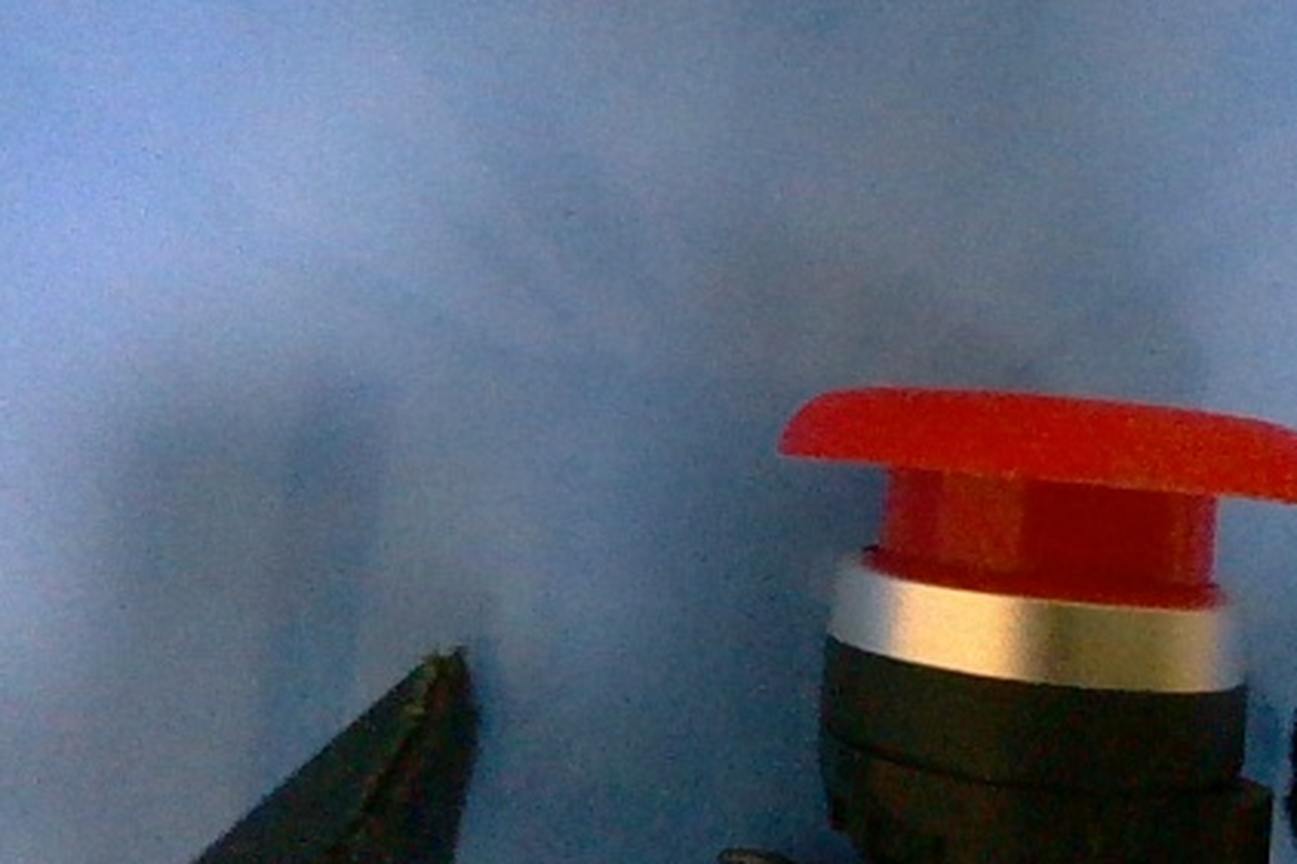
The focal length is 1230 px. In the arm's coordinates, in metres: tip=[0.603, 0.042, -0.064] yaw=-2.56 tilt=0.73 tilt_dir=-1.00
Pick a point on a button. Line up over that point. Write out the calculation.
Button: pixel (1061, 579)
Spot straight below the gripper: (859, 669)
Gap right in the picture ≈ 0.012 m
Gap up in the picture ≈ 0.007 m
Picture right, in the arm's axes = (cos(yaw), sin(yaw)) = (cos(-2.56), sin(-2.56)) = (-0.836, -0.549)
Picture up, in the arm's axes = (-sin(yaw), cos(yaw)) = (0.549, -0.836)
Move = gap right × picture right + gap up × picture up = 0.012 × (-0.836, -0.549) + 0.007 × (0.549, -0.836) = (-0.006, -0.012) m
New position = tip + move = (0.603, 0.042) + (-0.006, -0.012) = (0.597, 0.030) m
Distance to move = √((-0.006)² + (-0.012)²) = 0.013 m
Lined up already (within 0.02 m)? 0.013 < 0.02, so yes
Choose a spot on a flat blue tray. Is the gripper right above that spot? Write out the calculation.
Flat blue tray: pixel (232, 210)
Spot straight below the gripper: (859, 669)
Gap right in the picture ≈ -0.057 m
Gap up in the picture ≈ 0.040 m
Picture right, in the arm's axes = (cos(yaw), sin(yaw)) = (cos(-2.56), sin(-2.56)) = (-0.836, -0.549)
Picture up, in the arm's axes = (-sin(yaw), cos(yaw)) = (0.549, -0.836)
Move = gap right × picture right + gap up × picture up = -0.057 × (-0.836, -0.549) + 0.040 × (0.549, -0.836) = (0.070, -0.002) m
New position = tip + move = (0.603, 0.042) + (0.070, -0.002) = (0.673, 0.040) m
Distance to move = √(0.070² + (-0.002)²) = 0.070 m
Lined up (within 0.02 m)? 0.070 ≥ 0.02, so no
